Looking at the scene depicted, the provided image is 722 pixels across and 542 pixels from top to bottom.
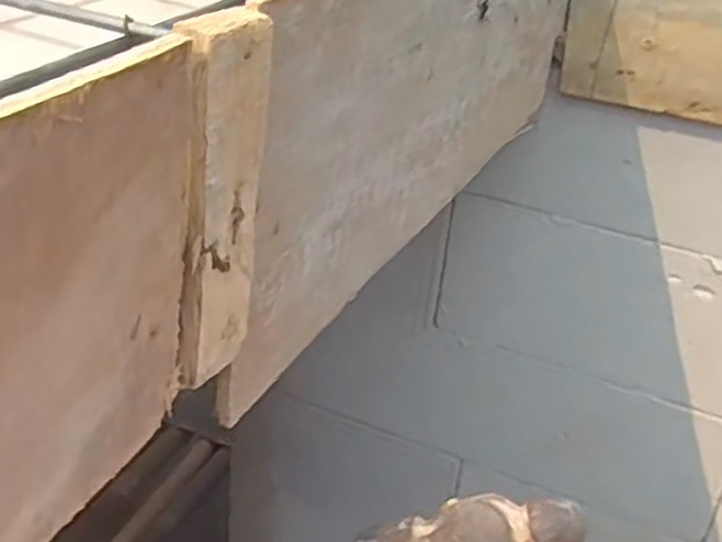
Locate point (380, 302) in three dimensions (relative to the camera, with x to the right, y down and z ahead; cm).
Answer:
(2.6, 4.3, 118.2)

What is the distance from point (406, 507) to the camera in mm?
1305

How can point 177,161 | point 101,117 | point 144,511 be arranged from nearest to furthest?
point 101,117
point 177,161
point 144,511

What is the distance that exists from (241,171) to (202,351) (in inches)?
2.97

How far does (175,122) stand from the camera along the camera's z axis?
0.274 m

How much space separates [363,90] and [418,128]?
0.114 meters

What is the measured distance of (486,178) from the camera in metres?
1.025

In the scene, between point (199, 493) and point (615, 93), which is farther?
point (199, 493)

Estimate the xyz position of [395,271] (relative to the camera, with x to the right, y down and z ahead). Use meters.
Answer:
(0.045, 0.000, 1.133)

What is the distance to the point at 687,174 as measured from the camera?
917 millimetres

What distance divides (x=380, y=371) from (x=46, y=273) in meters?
1.019

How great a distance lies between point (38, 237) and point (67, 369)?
0.056m

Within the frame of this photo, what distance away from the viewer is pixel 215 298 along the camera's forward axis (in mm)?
334

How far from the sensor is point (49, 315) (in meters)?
0.246

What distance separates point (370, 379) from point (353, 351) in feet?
0.154

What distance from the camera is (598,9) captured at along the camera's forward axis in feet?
2.897

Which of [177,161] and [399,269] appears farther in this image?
[399,269]

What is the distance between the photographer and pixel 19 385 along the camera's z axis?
24.4 centimetres

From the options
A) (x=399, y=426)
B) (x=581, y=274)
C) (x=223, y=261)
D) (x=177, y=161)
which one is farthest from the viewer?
(x=399, y=426)

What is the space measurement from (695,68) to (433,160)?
0.444 m

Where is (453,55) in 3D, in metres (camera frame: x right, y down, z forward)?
(0.063, -0.146, 0.573)

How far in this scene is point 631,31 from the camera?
89.1 centimetres
